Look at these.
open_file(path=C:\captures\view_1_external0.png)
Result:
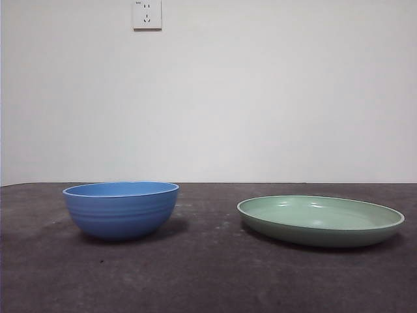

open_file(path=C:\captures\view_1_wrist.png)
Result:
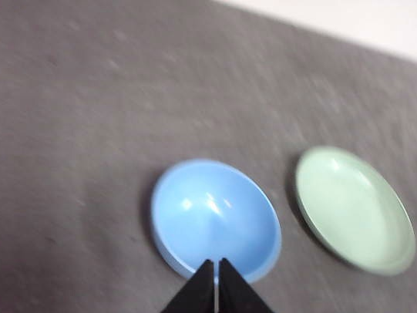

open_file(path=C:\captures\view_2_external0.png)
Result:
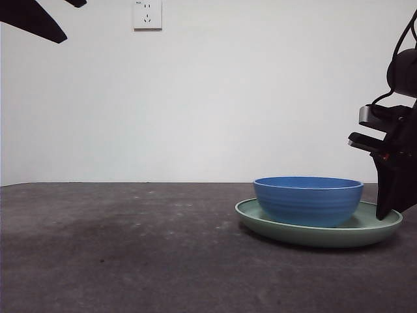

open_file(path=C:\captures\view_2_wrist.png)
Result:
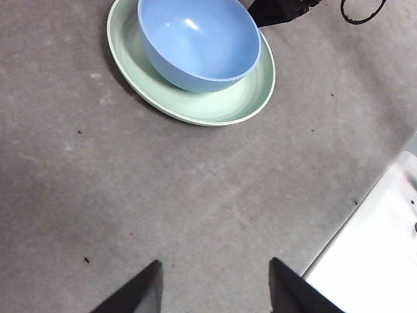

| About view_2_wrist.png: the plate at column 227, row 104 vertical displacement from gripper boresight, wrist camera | 1.6 centimetres up. |
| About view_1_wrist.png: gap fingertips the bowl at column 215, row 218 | 27.5 centimetres. |
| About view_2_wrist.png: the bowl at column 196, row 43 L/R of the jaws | Left. |
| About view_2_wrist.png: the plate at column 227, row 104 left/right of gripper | Right. |
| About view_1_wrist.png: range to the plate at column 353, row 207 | 52.2 centimetres. |
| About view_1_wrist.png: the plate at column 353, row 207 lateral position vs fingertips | 20.2 centimetres to the right. |
